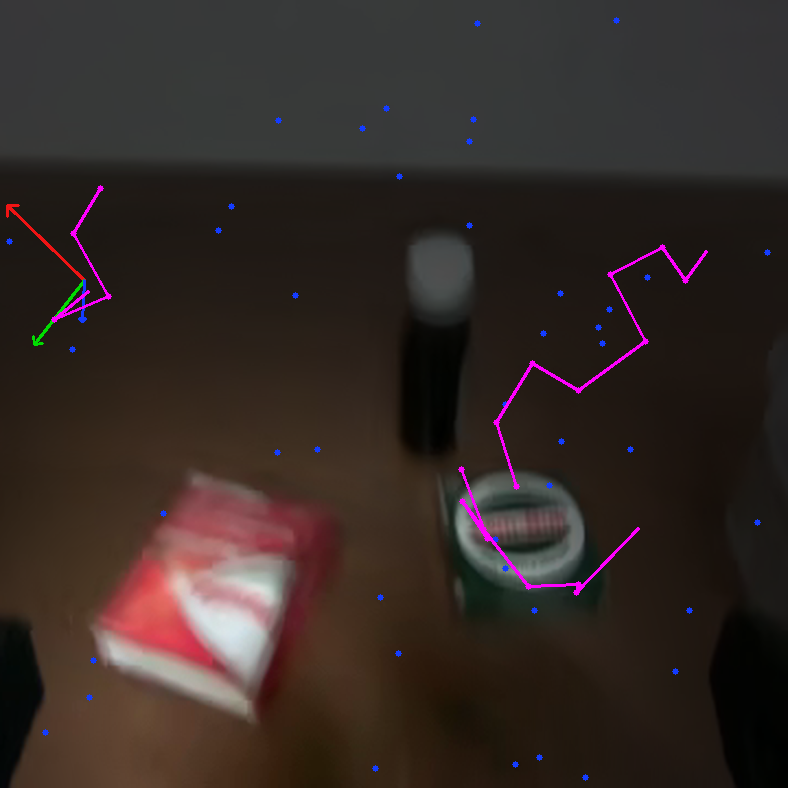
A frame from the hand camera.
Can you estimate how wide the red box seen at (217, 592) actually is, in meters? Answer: 0.073 metres
